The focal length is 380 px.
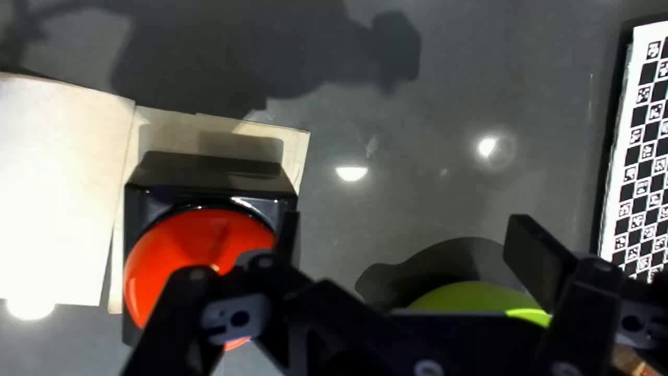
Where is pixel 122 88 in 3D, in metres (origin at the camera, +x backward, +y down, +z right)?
(-0.249, -0.066, -0.138)

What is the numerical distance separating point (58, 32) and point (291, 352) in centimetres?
24.4

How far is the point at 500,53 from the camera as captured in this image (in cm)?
31.6

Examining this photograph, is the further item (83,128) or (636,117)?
(636,117)

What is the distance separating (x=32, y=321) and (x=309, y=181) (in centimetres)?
23.2

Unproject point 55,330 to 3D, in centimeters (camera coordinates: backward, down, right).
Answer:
(-29.4, 10.8, -21.5)

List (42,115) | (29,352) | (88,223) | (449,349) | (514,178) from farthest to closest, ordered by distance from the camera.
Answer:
(514,178) → (29,352) → (88,223) → (42,115) → (449,349)

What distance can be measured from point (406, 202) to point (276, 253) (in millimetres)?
236

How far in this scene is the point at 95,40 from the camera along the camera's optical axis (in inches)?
9.28

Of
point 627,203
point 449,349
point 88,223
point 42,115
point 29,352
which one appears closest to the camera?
point 449,349

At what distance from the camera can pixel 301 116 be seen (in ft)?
0.944

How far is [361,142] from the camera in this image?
0.309 m

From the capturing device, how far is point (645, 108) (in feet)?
1.211

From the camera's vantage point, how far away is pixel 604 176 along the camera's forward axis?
39.8cm

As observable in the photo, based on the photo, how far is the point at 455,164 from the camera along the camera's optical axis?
0.342 metres

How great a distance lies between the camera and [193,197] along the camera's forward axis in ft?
0.685

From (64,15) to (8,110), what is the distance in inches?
2.64

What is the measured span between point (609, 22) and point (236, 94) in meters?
0.325

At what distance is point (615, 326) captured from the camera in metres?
0.085

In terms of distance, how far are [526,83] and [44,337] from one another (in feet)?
1.448

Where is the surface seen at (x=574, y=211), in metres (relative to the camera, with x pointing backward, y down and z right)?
(-0.405, 0.024, 0.252)

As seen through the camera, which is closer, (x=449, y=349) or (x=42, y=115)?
(x=449, y=349)

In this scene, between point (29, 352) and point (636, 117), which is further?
point (636, 117)
